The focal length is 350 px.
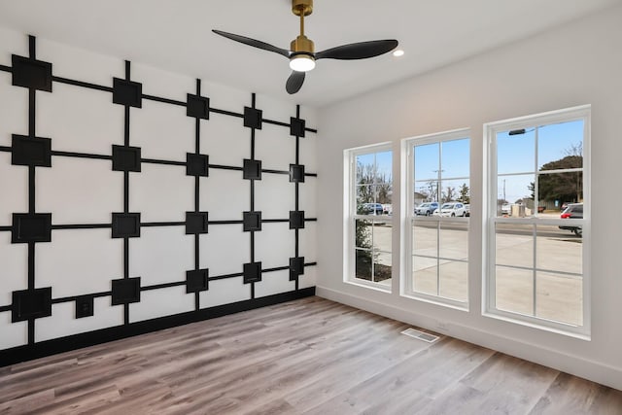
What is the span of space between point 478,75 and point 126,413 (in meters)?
4.02

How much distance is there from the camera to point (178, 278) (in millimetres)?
3861

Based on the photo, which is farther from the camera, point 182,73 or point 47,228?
point 182,73

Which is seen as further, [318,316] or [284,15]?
[318,316]

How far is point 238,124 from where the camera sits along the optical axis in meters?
4.34

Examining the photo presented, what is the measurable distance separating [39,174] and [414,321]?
13.1 feet

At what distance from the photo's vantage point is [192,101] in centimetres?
395

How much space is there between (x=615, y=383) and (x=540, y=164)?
1.77m

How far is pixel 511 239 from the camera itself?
3270mm

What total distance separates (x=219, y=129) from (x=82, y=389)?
285 cm

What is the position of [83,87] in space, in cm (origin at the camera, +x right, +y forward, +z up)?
(-215, 327, 113)

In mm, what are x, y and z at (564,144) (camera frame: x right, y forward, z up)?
(2159, 2945, 539)

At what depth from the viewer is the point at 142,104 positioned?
3.60 metres

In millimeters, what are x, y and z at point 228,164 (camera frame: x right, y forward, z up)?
(-1009, 4246, 526)

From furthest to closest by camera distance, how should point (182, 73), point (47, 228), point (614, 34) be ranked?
point (182, 73) → point (47, 228) → point (614, 34)

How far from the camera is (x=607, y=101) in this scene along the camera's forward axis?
2.62 metres

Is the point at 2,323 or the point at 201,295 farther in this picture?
the point at 201,295

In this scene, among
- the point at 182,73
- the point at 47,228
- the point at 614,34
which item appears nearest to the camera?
the point at 614,34

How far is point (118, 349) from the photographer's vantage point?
324cm

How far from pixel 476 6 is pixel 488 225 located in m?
1.93

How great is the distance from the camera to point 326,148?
5.06m

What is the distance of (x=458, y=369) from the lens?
113 inches

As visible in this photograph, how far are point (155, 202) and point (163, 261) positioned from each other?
0.65m
